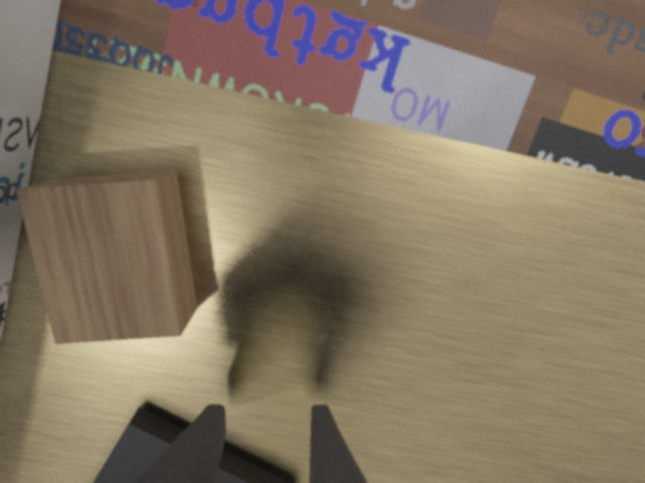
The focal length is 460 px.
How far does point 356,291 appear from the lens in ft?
0.475

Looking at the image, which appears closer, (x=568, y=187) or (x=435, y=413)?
(x=568, y=187)

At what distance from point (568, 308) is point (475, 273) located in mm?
33

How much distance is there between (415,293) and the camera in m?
0.145

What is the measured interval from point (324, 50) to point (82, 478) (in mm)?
165

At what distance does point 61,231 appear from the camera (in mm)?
120

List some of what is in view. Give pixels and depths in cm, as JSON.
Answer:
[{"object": "block", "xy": [111, 256], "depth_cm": 12.2}]

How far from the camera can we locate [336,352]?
0.151 meters

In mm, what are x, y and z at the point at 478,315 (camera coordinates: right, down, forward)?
(50, 24, 147)

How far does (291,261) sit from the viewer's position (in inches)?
5.59

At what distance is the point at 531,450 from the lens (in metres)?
0.162

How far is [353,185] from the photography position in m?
0.136

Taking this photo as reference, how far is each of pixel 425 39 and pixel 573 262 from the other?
8.0cm

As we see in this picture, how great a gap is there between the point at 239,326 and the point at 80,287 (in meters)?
0.048

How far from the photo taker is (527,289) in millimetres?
145

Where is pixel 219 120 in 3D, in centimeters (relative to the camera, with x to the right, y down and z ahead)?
(-2.9, -3.4, 13.0)

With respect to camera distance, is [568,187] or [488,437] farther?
[488,437]
